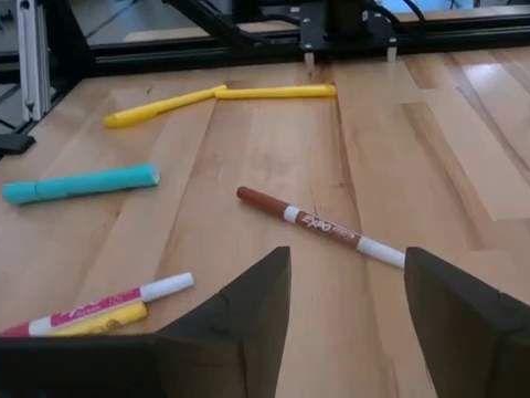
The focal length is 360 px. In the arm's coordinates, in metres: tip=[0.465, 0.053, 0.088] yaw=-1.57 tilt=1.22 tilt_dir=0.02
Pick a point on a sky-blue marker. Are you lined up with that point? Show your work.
Sky-blue marker: pixel (139, 176)
Spot straight below the gripper: (350, 393)
Error right in the picture ≈ -0.161 m
Error up in the picture ≈ 0.162 m
Picture right, in the arm's axes = (cos(yaw), sin(yaw)) = (cos(-1.57), sin(-1.57)) = (0.001, -1.000)
Picture up, in the arm's axes = (-sin(yaw), cos(yaw)) = (1.000, 0.001)
Move = error right · picture right + error up · picture up = -0.161 · (0.001, -1.000) + 0.162 · (1.000, 0.001) = (0.162, 0.161) m
Goal = tip + move = (0.465, 0.053) + (0.162, 0.161) = (0.627, 0.214) m
Distance to move = √(0.162² + 0.161²) = 0.228 m
Lined up (within 0.02 m)? 0.228 ≥ 0.02, so no
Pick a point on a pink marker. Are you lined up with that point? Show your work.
Pink marker: pixel (36, 327)
Spot straight below the gripper: (350, 393)
Error right in the picture ≈ -0.177 m
Error up in the picture ≈ 0.035 m
Picture right, in the arm's axes = (cos(yaw), sin(yaw)) = (cos(-1.57), sin(-1.57)) = (0.001, -1.000)
Picture up, in the arm's axes = (-sin(yaw), cos(yaw)) = (1.000, 0.001)
Move = error right · picture right + error up · picture up = -0.177 · (0.001, -1.000) + 0.035 · (1.000, 0.001) = (0.035, 0.177) m
Goal = tip + move = (0.465, 0.053) + (0.035, 0.177) = (0.500, 0.230) m
Distance to move = √(0.035² + 0.177²) = 0.180 m
Lined up (within 0.02 m)? 0.180 ≥ 0.02, so no
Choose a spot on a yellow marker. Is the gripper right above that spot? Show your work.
Yellow marker: pixel (135, 115)
Spot straight below the gripper: (350, 393)
Error right in the picture ≈ -0.209 m
Error up in the picture ≈ 0.271 m
Picture right, in the arm's axes = (cos(yaw), sin(yaw)) = (cos(-1.57), sin(-1.57)) = (0.001, -1.000)
Picture up, in the arm's axes = (-sin(yaw), cos(yaw)) = (1.000, 0.001)
Move = error right · picture right + error up · picture up = -0.209 · (0.001, -1.000) + 0.271 · (1.000, 0.001) = (0.271, 0.209) m
Goal = tip + move = (0.465, 0.053) + (0.271, 0.209) = (0.736, 0.262) m
Distance to move = √(0.271² + 0.209²) = 0.342 m
Lined up (within 0.02 m)? 0.342 ≥ 0.02, so no
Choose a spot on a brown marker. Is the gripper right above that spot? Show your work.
Brown marker: pixel (267, 203)
Spot straight below the gripper: (350, 393)
Error right in the picture ≈ -0.053 m
Error up in the picture ≈ 0.129 m
Picture right, in the arm's axes = (cos(yaw), sin(yaw)) = (cos(-1.57), sin(-1.57)) = (0.001, -1.000)
Picture up, in the arm's axes = (-sin(yaw), cos(yaw)) = (1.000, 0.001)
Move = error right · picture right + error up · picture up = -0.053 · (0.001, -1.000) + 0.129 · (1.000, 0.001) = (0.129, 0.053) m
Goal = tip + move = (0.465, 0.053) + (0.129, 0.053) = (0.594, 0.106) m
Distance to move = √(0.129² + 0.053²) = 0.139 m
Lined up (within 0.02 m)? 0.139 ≥ 0.02, so no
